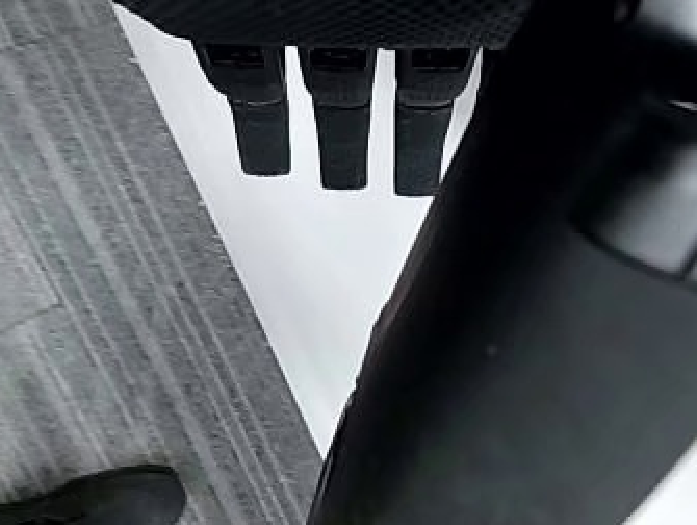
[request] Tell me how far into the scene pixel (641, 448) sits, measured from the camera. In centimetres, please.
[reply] 6.4 cm
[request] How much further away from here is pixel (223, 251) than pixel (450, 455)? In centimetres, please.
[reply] 56.8 cm
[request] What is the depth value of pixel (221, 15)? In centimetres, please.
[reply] 7.5 cm
